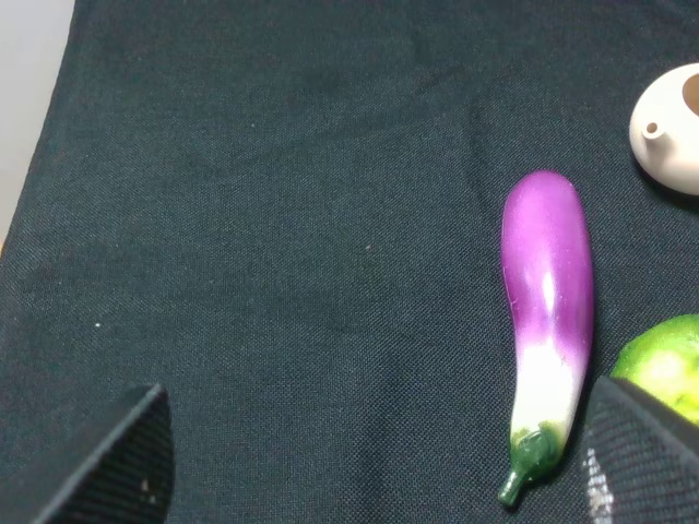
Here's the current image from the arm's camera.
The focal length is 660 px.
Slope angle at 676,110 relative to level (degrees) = 17
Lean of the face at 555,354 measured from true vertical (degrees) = 77
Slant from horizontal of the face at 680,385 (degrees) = 22
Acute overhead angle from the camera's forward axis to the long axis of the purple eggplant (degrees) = 9
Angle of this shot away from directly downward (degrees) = 31
